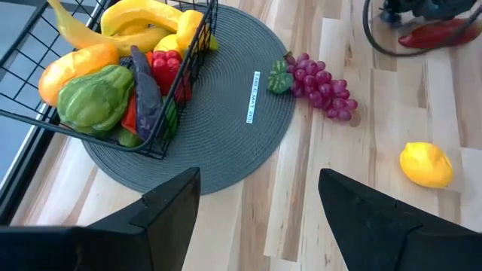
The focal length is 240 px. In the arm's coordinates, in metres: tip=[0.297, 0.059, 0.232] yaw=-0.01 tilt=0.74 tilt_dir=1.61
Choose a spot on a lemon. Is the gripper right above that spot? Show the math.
Lemon: pixel (425, 165)
Going straight down, the gripper lands at: (259, 219)
Offset right in the picture ≈ 0.216 m
Offset up in the picture ≈ 0.062 m
Picture right, in the arm's axes = (cos(yaw), sin(yaw)) = (cos(-0.01), sin(-0.01)) = (1.000, -0.010)
Picture up, in the arm's axes = (-sin(yaw), cos(yaw)) = (0.010, 1.000)
Move = offset right × picture right + offset up × picture up = 0.216 × (1.000, -0.010) + 0.062 × (0.010, 1.000) = (0.217, 0.060) m
New position = tip + move = (0.297, 0.059) + (0.217, 0.060) = (0.514, 0.119) m
Distance to move = √(0.217² + 0.060²) = 0.225 m
Lined up (within 0.02 m)? 0.225 ≥ 0.02, so no
